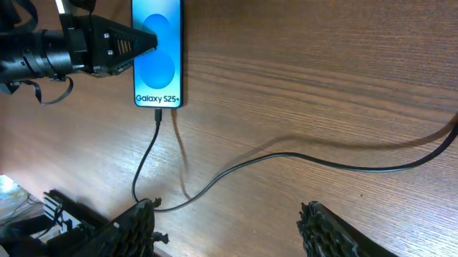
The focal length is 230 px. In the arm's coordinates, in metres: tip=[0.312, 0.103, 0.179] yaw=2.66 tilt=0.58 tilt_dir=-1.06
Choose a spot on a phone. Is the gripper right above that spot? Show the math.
Phone: pixel (156, 13)
Spot straight below the gripper: (309, 142)
Gap right in the picture ≈ -0.219 m
Gap up in the picture ≈ 0.170 m
Picture right, in the arm's axes = (cos(yaw), sin(yaw)) = (cos(2.66), sin(2.66)) = (-0.886, 0.463)
Picture up, in the arm's axes = (-sin(yaw), cos(yaw)) = (-0.463, -0.886)
Move = gap right × picture right + gap up × picture up = -0.219 × (-0.886, 0.463) + 0.170 × (-0.463, -0.886) = (0.115, -0.252) m
Goal = tip + move = (0.312, 0.103) + (0.115, -0.252) = (0.427, -0.149) m
Length of the move = √(0.115² + (-0.252)²) = 0.277 m
Lined up (within 0.02 m)? 0.277 ≥ 0.02, so no
